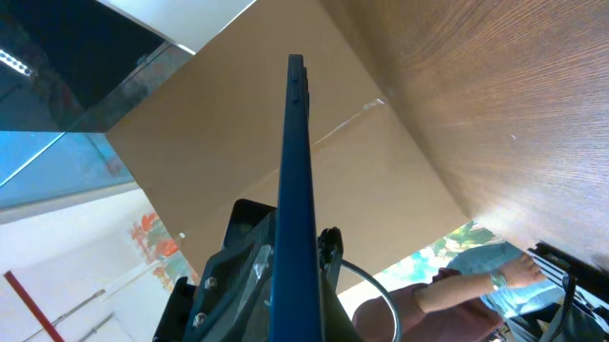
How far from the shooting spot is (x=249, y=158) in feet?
2.867

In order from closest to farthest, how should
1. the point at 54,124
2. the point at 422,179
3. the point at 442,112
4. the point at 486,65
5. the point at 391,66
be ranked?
the point at 486,65 → the point at 442,112 → the point at 391,66 → the point at 422,179 → the point at 54,124

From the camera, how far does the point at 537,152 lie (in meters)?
0.316

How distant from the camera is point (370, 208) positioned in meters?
0.842

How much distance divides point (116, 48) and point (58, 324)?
1.891 m

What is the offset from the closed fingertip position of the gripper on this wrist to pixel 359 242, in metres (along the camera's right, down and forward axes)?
(0.160, 0.166, 0.765)

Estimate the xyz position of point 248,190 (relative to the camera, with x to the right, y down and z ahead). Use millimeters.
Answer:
(-152, 57, 889)

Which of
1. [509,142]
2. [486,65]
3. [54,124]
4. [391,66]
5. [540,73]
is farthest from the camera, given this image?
[54,124]

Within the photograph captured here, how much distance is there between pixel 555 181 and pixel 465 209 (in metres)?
0.464

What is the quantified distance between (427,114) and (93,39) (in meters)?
0.739

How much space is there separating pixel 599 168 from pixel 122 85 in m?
1.033

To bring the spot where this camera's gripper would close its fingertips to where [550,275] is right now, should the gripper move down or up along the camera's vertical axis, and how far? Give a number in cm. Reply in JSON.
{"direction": "down", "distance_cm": 11.8}

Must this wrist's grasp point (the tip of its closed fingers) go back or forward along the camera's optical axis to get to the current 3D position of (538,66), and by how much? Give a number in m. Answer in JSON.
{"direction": "forward", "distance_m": 0.147}

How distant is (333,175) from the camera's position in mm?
846

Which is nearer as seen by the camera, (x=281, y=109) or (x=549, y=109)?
(x=549, y=109)

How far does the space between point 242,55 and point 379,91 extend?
37.8cm

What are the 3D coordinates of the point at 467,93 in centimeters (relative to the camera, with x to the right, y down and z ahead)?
(20.3, -9.4, 37.5)

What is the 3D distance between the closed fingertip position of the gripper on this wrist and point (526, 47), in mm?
264

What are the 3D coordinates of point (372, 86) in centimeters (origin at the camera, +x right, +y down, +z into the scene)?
(18.1, -21.5, 79.2)

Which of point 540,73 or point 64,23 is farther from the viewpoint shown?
point 64,23

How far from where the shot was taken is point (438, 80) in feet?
1.423

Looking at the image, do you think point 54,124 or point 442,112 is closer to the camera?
point 442,112

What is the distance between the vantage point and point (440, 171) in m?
0.755

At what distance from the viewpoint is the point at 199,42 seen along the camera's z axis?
848 millimetres

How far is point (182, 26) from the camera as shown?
747 millimetres

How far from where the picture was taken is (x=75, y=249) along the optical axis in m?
2.044

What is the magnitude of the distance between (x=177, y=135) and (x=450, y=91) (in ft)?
2.438
